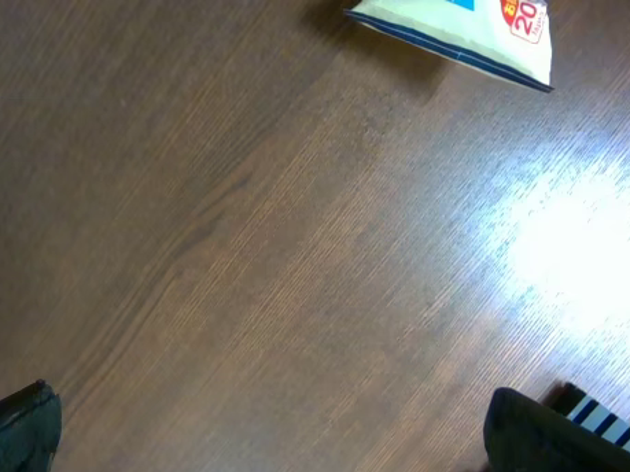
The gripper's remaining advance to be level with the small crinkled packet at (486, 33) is 9 in.
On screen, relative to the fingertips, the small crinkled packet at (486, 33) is higher.
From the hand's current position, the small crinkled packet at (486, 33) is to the right.
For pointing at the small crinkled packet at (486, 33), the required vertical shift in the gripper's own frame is up.
